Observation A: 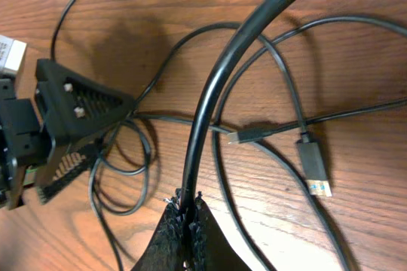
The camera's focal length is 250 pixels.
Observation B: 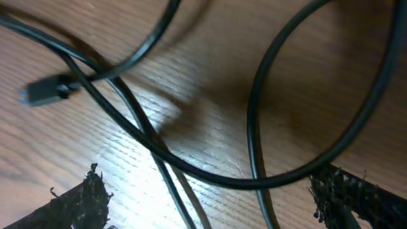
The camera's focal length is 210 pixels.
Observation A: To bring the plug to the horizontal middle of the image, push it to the left.
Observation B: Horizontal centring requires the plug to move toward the right.
